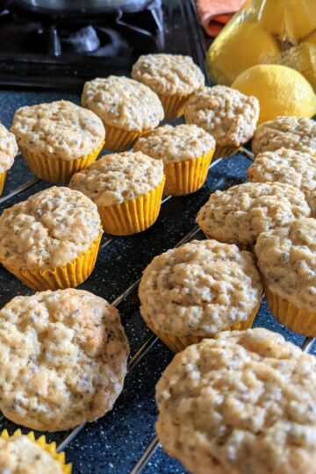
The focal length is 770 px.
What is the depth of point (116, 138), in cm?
58.9
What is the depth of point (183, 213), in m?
0.576
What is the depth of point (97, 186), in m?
0.507
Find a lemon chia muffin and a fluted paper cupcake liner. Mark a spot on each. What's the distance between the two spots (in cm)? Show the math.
Lemon chia muffin: pixel (199, 292), depth ≈ 42.2 cm
Fluted paper cupcake liner: pixel (195, 340), depth ≈ 42.0 cm
Offset in the image plane ≈ 2.6 cm
Depth offset = 42.2 - 42.0 = 0.2 cm
Distance = √(offset in the image plane² + depth offset²) = √(2.6² + 0.2²) = 2.6 cm
